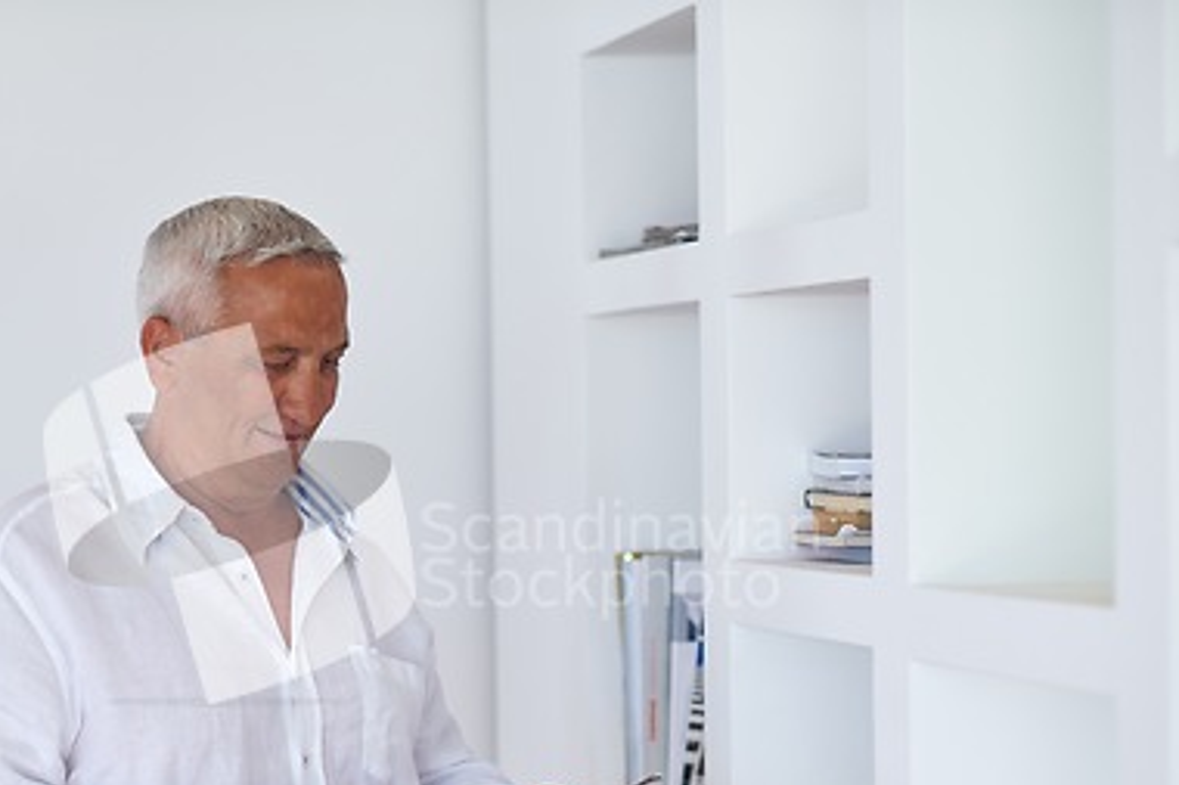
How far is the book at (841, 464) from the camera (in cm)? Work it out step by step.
Endpoints: (809, 465), (873, 467)
Physical size ≈ 7.7 cm
Size in pixels = √((873 − 809)² + (467 − 465)²) = 64 px
Focal length ≈ 2270 px
Depth = focal length × physical size ÷ size in pixels = 2270 × 7.7 ÷ 64 = 273.1 cm
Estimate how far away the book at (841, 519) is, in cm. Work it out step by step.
Endpoints: (807, 520), (872, 523)
Physical size ≈ 7.7 cm
Size in pixels = √((872 − 807)² + (523 − 520)²) = 65 px
Depth = focal length × physical size ÷ size in pixels = 2270 × 7.7 ÷ 65 = 268.9 cm
